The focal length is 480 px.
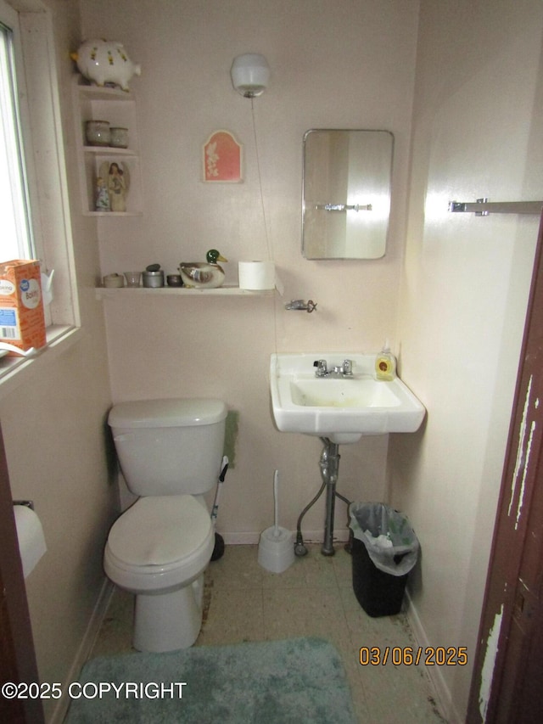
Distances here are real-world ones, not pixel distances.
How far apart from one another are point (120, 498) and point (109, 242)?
3.73ft

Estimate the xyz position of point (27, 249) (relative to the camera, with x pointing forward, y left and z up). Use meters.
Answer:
(1.49, 0.77, 0.35)

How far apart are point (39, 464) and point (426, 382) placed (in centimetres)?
127

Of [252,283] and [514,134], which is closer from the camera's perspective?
[514,134]

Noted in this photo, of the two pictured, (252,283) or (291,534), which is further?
(291,534)

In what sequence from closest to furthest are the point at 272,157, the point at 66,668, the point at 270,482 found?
the point at 66,668, the point at 272,157, the point at 270,482

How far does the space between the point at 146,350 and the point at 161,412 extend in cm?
28

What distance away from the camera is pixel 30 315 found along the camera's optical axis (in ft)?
4.10

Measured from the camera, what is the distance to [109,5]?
67.0 inches

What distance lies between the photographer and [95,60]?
156 cm

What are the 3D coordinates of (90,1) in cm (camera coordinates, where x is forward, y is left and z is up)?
(169, 64, 128)

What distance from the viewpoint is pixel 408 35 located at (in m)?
1.76

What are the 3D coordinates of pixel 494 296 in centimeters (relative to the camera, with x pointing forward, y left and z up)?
(119, -56, 16)

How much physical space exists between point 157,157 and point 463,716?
211 centimetres

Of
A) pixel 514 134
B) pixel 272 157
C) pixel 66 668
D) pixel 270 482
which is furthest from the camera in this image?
pixel 270 482

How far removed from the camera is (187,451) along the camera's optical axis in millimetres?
1919

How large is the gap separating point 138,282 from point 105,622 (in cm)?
134

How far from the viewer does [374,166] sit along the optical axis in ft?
6.14

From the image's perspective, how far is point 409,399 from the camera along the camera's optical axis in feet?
5.77

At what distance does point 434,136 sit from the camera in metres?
1.60

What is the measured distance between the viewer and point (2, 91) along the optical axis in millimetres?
1359

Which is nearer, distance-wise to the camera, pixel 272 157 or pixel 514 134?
pixel 514 134

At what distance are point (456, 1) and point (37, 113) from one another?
1.30 m
